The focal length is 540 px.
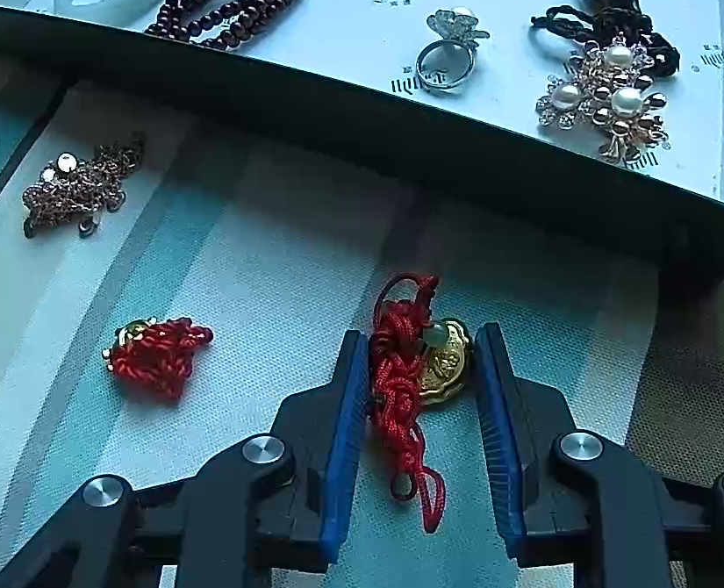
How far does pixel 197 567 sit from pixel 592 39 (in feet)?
0.60

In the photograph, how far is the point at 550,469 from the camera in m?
0.08

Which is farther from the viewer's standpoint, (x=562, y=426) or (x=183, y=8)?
(x=183, y=8)

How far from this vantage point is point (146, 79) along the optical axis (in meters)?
0.16

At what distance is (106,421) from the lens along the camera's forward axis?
5.26 inches

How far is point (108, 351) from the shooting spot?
5.36 inches

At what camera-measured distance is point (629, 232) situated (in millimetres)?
125

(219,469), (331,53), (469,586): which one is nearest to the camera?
(219,469)

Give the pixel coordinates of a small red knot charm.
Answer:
(160, 343)

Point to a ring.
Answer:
(448, 60)

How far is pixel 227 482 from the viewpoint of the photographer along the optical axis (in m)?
0.08

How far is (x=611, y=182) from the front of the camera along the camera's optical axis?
0.11 metres

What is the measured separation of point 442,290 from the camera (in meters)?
0.14

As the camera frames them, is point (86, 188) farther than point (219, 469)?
Yes

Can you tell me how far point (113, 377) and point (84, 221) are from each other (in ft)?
0.17

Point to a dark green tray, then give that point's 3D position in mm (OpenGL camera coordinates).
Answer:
(276,104), at (-25, 52, -142)

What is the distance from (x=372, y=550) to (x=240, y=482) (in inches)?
2.15

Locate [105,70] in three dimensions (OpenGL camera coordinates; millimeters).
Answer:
(-96, 77, -168)

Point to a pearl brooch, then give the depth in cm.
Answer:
[605, 104], 13.7 cm

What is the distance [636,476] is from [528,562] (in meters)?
0.02

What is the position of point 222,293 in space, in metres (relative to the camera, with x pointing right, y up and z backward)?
(-0.038, -0.001, -0.144)

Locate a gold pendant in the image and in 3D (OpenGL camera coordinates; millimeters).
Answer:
(417, 372), at (13, -19, -125)
